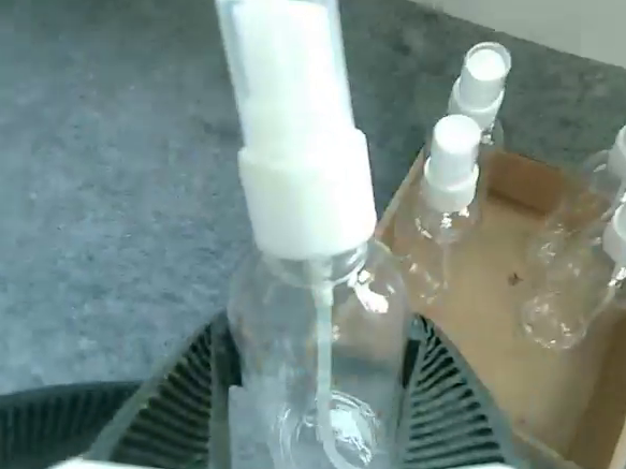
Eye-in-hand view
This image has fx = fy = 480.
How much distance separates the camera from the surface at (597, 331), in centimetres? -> Approximately 27.7 cm.
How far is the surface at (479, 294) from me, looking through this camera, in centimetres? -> Approximately 29.4 cm.
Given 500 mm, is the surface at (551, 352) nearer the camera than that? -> Yes.
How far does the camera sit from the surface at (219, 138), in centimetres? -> Approximately 37.4 cm.
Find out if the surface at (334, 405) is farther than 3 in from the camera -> Yes.
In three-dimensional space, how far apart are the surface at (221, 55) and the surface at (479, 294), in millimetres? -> Approximately 290 mm.
